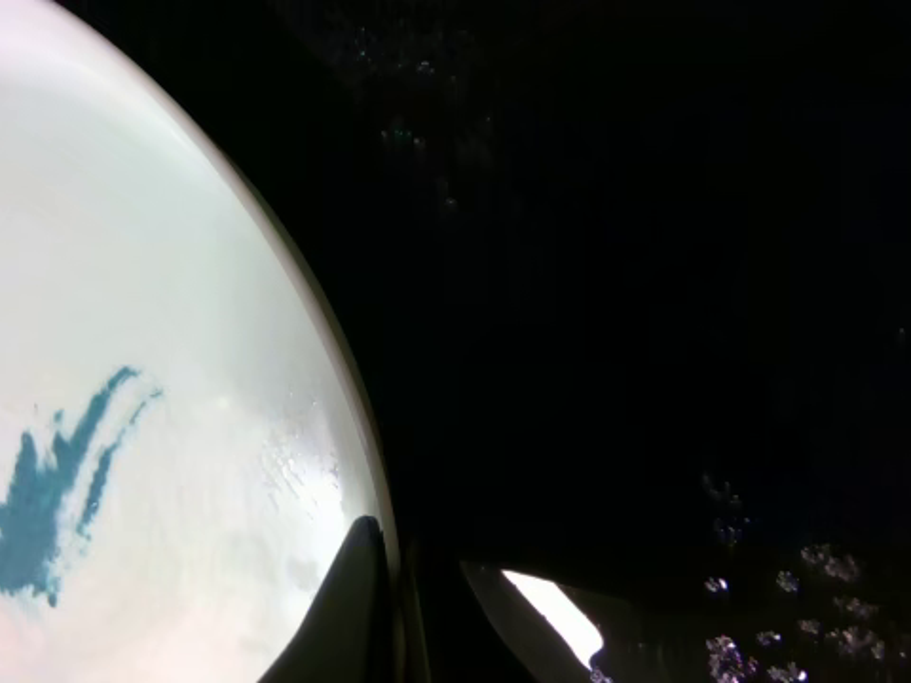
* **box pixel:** not in frame
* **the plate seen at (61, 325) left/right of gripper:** left
